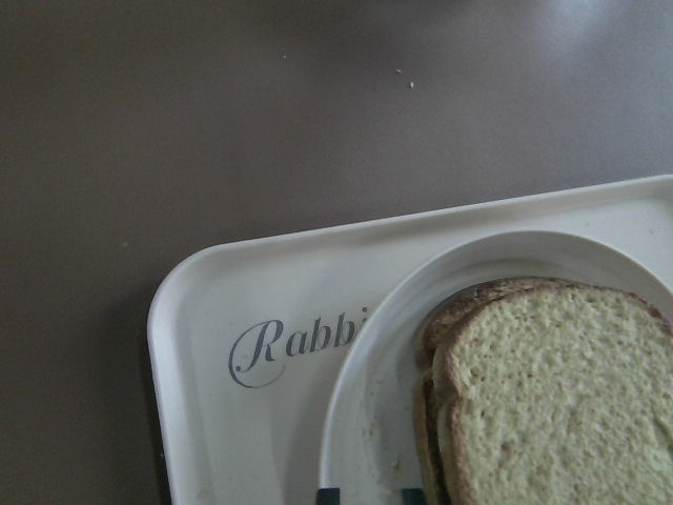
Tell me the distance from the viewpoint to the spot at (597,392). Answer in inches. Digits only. 7
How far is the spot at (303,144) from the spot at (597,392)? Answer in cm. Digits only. 17
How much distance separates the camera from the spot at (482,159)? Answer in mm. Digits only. 259
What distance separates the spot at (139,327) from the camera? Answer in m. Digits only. 0.21
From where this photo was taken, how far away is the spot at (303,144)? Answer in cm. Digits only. 24
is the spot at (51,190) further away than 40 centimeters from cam no
